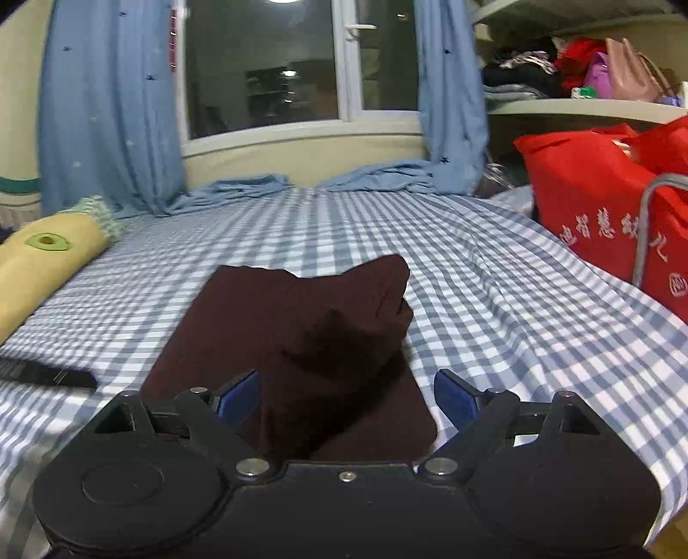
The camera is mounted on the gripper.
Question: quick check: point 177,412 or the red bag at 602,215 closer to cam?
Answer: point 177,412

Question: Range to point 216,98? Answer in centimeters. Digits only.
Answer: 123.9

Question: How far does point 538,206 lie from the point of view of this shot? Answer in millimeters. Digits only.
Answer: 629

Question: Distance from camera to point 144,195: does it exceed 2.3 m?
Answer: no

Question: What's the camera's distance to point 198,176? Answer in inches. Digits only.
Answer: 50.2

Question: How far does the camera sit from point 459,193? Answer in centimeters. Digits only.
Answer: 108.4

